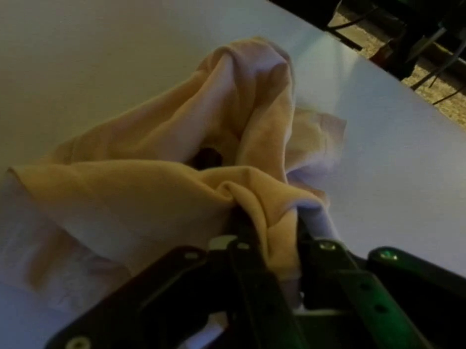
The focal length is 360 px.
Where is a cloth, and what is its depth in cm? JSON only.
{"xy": [111, 201], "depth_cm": 16.6}
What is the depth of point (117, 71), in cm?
26.5
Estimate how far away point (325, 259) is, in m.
0.120
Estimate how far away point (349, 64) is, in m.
0.329
